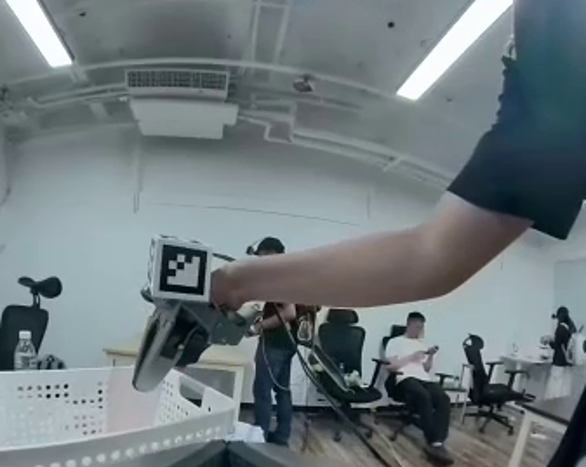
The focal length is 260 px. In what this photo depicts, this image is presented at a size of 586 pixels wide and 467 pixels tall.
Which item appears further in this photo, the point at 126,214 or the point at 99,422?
the point at 126,214

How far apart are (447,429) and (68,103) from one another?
495.5 cm

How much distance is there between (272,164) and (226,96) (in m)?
0.907

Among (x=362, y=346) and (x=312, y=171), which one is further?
(x=312, y=171)

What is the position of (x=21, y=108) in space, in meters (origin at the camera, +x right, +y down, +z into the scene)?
(-2.676, -1.637, 1.904)

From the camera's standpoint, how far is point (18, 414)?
190 mm

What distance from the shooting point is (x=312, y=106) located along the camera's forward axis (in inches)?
117.50

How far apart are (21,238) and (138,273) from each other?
154.9cm

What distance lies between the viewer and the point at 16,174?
7.212 feet

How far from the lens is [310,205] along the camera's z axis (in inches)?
119.40

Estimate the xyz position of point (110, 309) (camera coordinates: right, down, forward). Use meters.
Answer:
(-1.833, 0.695, 2.146)

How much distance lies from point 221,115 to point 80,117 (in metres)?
1.818

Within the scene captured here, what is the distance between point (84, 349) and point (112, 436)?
2.806 metres

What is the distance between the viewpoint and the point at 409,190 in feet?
11.454

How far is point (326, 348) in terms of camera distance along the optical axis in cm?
248.3

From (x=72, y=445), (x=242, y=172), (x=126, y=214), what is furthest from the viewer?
(x=242, y=172)

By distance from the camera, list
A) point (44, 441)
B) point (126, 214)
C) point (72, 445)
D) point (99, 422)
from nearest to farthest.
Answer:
point (72, 445), point (44, 441), point (99, 422), point (126, 214)

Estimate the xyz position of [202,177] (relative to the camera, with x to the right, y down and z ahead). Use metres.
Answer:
(-0.938, -0.634, 2.793)

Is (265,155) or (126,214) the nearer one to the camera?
(126,214)

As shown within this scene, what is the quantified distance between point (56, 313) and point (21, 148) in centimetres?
226.8

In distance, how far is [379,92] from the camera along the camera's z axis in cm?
234.5

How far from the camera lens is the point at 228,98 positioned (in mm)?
2538

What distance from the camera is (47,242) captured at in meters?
2.117
